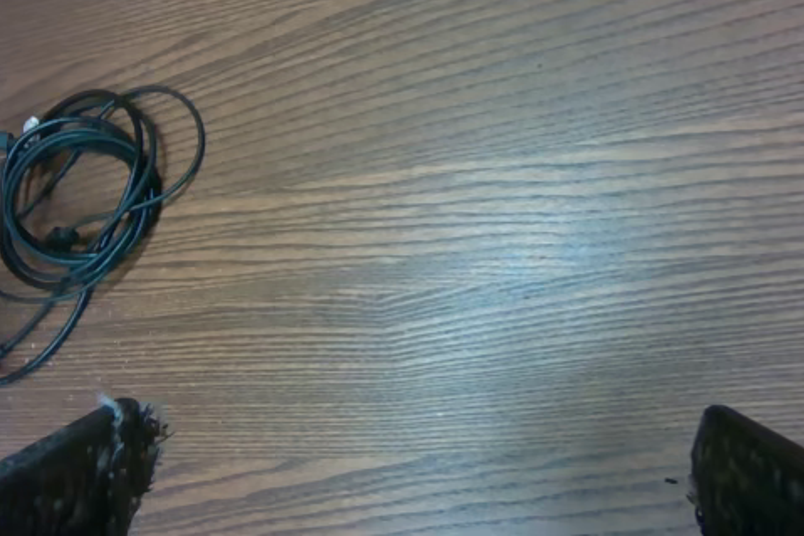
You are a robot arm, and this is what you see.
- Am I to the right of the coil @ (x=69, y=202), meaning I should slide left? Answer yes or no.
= yes
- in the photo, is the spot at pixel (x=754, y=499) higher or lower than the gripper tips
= lower
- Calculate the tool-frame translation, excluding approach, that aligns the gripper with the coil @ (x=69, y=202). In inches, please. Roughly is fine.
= 10 to the left and 3 down
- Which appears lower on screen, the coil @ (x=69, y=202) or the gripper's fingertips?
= the gripper's fingertips
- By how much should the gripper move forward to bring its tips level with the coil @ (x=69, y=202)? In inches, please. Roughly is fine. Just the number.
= 11
